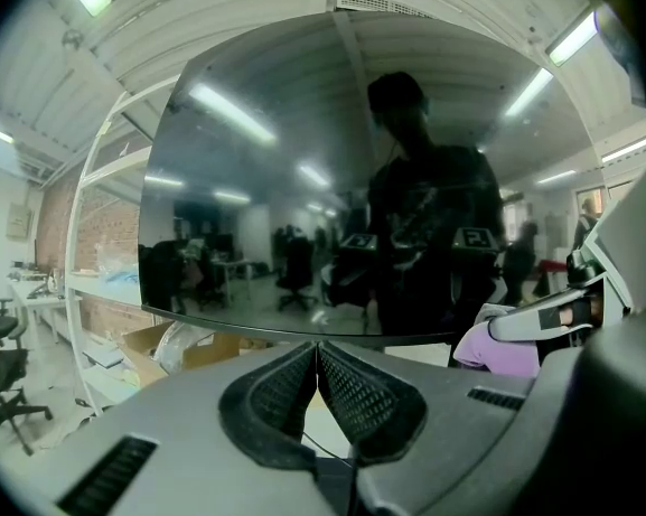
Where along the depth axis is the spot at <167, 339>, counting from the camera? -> 32.7 centimetres.
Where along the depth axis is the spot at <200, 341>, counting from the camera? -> 42.2 centimetres.
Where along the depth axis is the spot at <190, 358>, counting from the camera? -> 35.3 centimetres.
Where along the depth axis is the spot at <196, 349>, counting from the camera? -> 39.0 centimetres.
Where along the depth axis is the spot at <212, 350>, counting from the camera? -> 46.3 centimetres.
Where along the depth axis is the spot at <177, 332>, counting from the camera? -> 36.8 centimetres.
